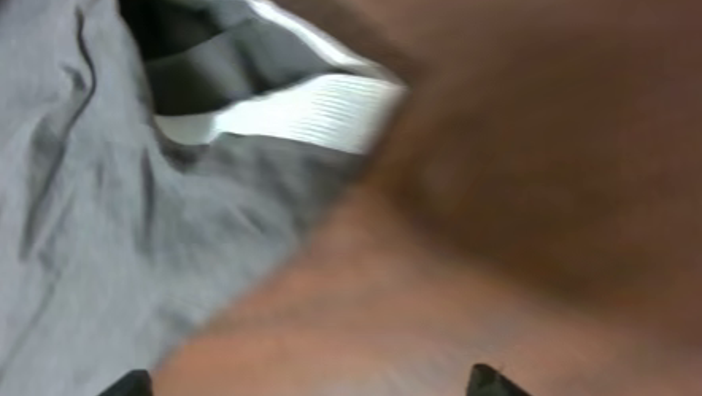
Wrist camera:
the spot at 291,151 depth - 19 centimetres
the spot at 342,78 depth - 18 centimetres
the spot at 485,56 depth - 17 centimetres
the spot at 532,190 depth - 16 centimetres
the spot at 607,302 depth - 15 centimetres
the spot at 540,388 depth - 15 centimetres
